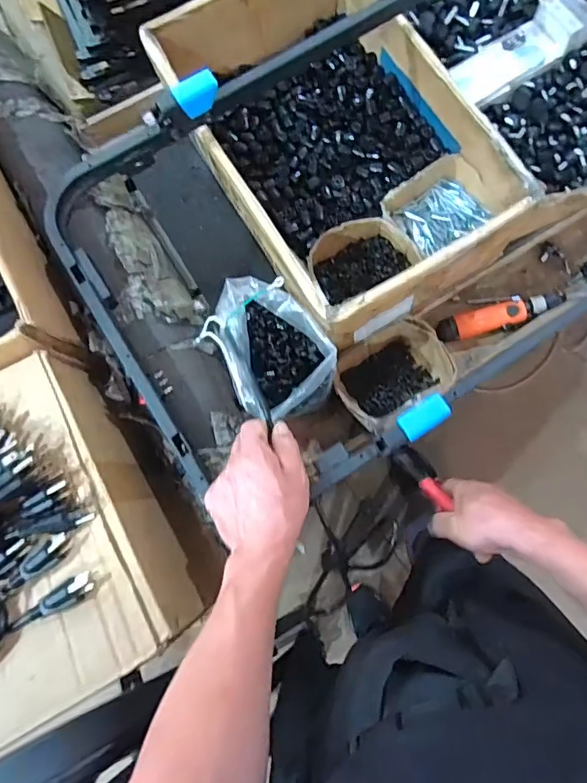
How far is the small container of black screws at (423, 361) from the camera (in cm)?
76.6
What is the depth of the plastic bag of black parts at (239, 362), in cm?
67.1
